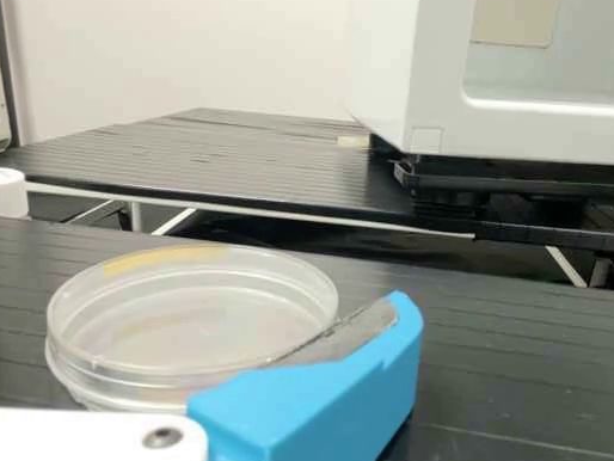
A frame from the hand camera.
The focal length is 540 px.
Input: Depth to the spot at pixel (596, 44), please. In centimetres, please.
Output: 56.5 cm.
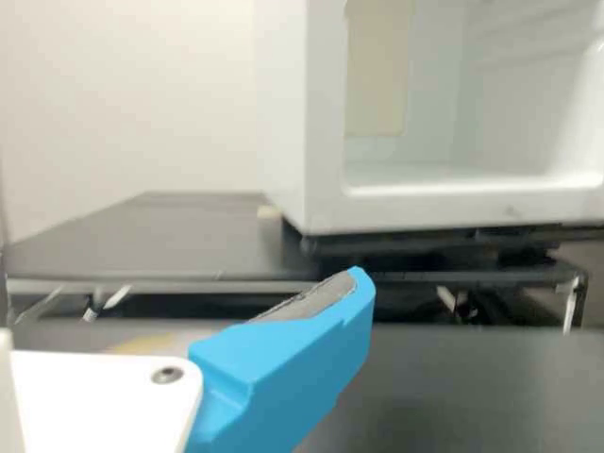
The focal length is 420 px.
Input: Depth to the spot at pixel (466, 241), please. In centimetres, please.
Output: 39.4 cm.
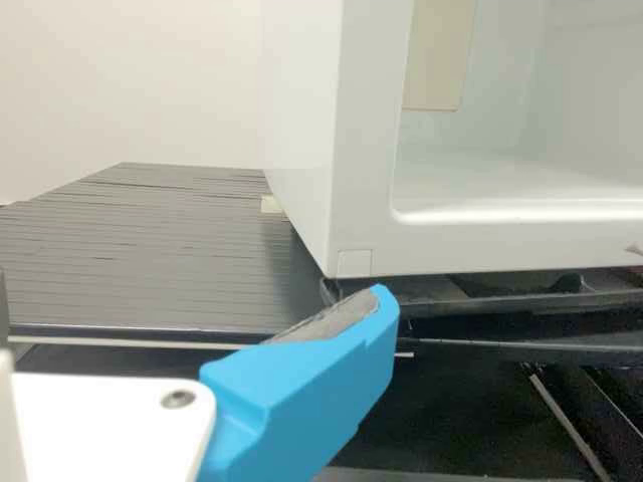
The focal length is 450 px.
Input: Depth to the spot at pixel (568, 123), please. In centimetres, please.
Output: 46.5 cm.
